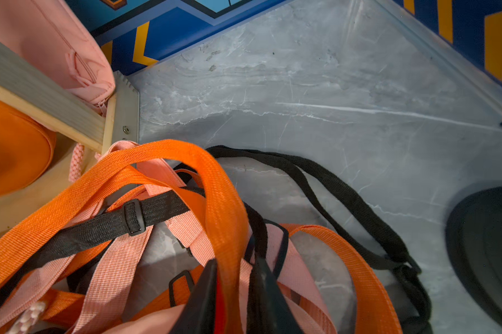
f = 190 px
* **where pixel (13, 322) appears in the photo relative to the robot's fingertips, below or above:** Below.
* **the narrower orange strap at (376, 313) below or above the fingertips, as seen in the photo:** Below.
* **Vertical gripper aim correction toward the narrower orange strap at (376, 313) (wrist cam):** Down.
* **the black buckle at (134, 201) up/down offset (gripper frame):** 24 mm down.
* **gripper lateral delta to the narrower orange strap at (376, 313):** 104 mm right.
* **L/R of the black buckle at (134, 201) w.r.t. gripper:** Left.
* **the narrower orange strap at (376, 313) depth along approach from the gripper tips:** 16 mm.
